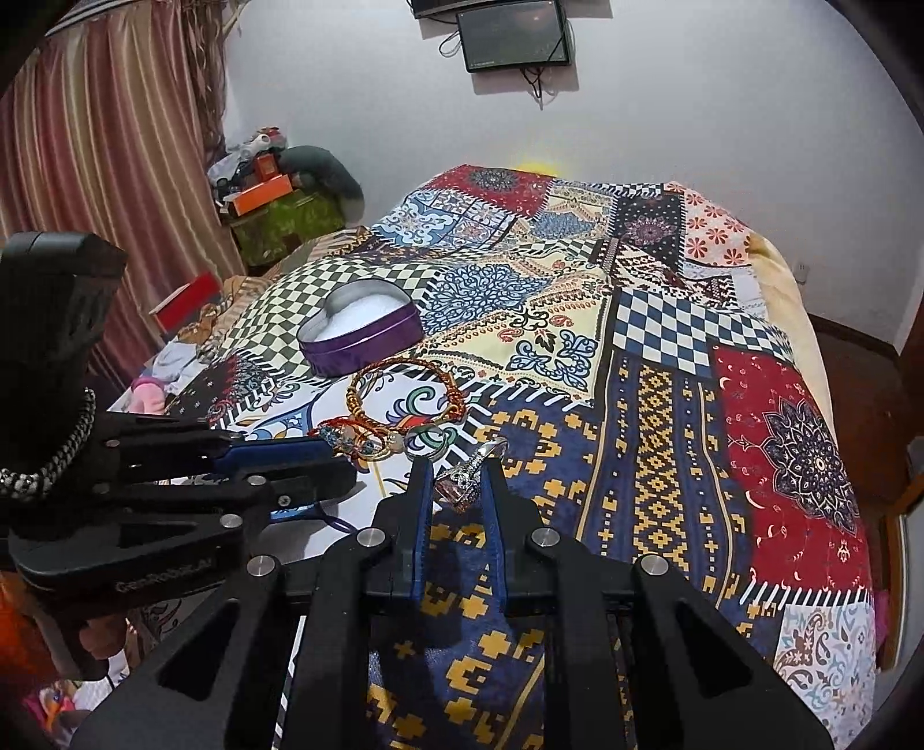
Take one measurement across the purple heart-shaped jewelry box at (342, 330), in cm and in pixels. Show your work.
Real size ≈ 9.8 cm
Endpoints: (300, 349), (412, 300)
Size in pixels = sqrt((412 - 300)^2 + (349 - 300)^2) = 122 px
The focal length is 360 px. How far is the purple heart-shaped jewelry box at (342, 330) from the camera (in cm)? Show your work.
Distance from the camera = focal length * real size / size in pixels = 360 * 9.8 / 122 = 28.9 cm
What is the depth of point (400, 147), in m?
1.365
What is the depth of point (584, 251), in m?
0.388
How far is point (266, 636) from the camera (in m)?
0.049
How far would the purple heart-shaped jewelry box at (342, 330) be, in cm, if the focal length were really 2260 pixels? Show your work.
Distance from the camera = focal length * real size / size in pixels = 2260 * 9.8 / 122 = 181.5 cm
